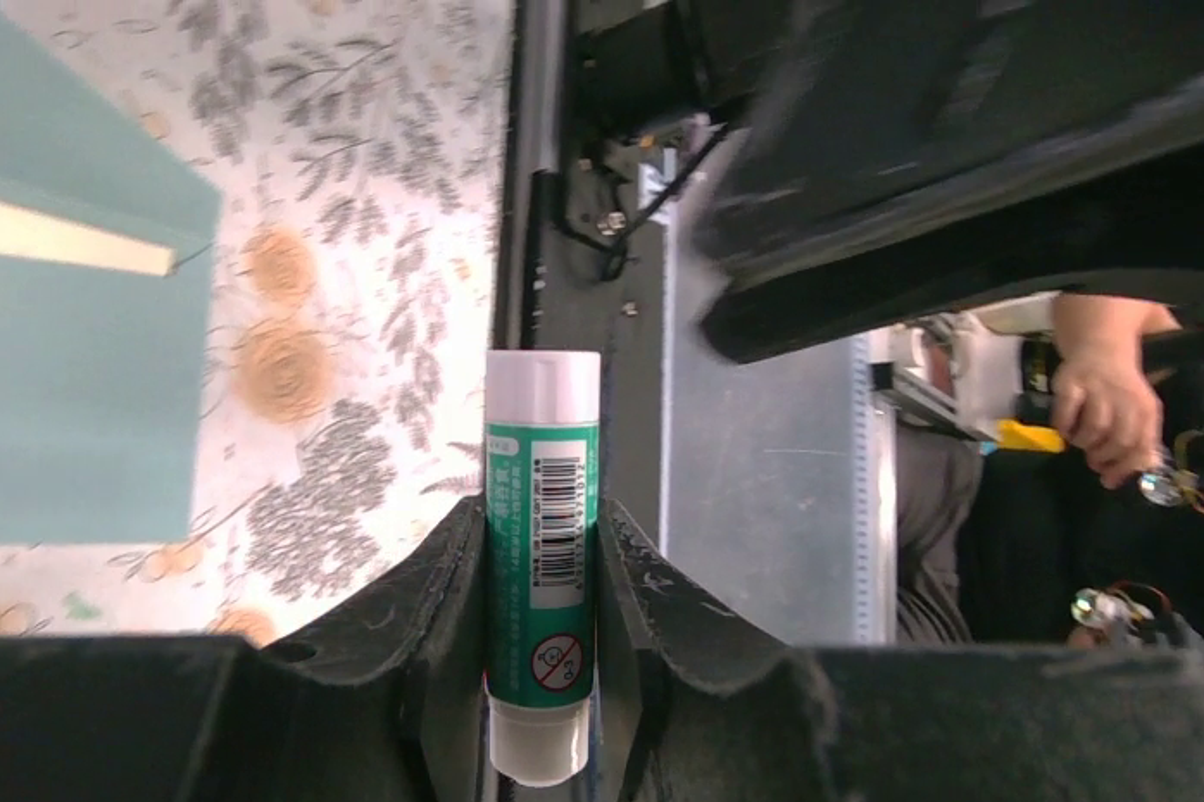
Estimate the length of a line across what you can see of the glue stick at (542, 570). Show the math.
Real size ≈ 7.5 cm
Edge pixels: (542, 352), (542, 785)
Size in the image = 785 - 352 = 433 px
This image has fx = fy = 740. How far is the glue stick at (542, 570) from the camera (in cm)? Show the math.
Distance = focal length * real size / size in the image = 740 * 7.5 / 433 = 12.8 cm
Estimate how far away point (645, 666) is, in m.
0.07
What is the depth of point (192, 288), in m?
0.27
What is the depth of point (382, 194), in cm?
33.3
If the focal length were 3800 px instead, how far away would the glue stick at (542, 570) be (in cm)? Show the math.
Distance = focal length * real size / size in the image = 3800 * 7.5 / 433 = 65.8 cm
